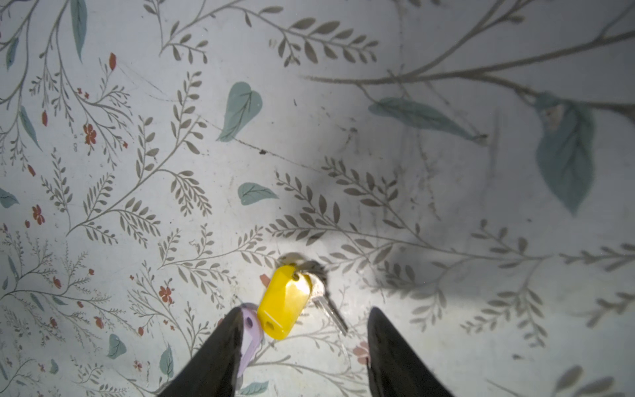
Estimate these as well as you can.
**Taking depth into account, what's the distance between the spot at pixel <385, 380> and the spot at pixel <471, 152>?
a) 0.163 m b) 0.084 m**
b

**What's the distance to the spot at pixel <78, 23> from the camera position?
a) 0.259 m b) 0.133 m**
b

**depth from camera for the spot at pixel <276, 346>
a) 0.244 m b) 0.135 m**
b

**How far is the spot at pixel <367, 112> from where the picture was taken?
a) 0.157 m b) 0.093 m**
b

